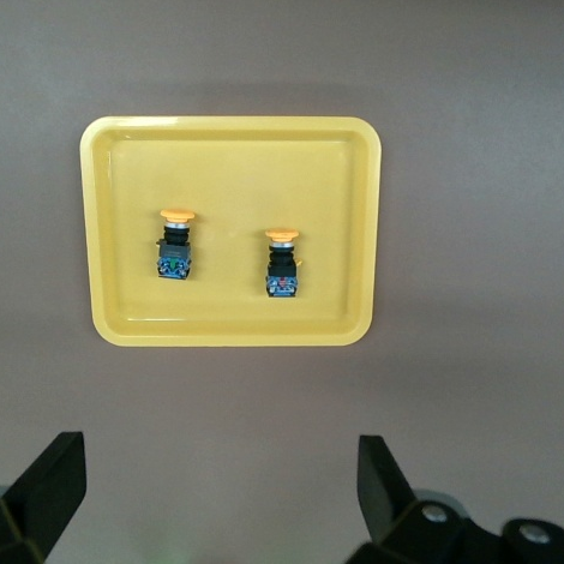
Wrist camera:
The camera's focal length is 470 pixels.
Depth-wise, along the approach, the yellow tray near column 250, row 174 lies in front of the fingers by sixteen inches.
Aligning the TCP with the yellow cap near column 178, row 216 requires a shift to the left.
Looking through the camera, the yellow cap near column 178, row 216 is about twenty-one inches away.
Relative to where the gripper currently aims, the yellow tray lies zero inches to the right and five inches up.
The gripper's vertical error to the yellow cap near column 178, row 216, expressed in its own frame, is three inches up.
